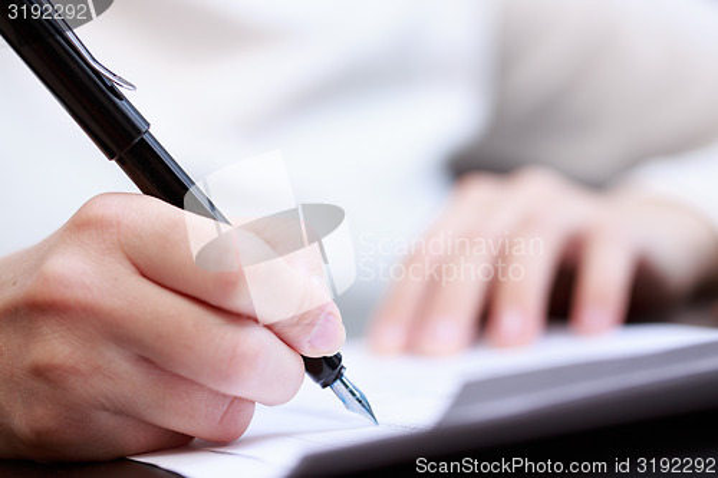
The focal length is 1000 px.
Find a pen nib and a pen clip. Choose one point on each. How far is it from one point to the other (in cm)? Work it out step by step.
Pen nib: pixel (353, 398), depth ≈ 27.3 cm
Pen clip: pixel (96, 63), depth ≈ 25.4 cm
Difference in the image plane ≈ 10.9 cm
Depth difference = 27.3 − 25.4 = 1.9 cm
Distance = √(difference in the image plane² + depth difference²) = √(10.9² + 1.9²) = 11.1 cm
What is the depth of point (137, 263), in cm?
25.0
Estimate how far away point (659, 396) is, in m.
0.246
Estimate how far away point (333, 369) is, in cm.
26.5
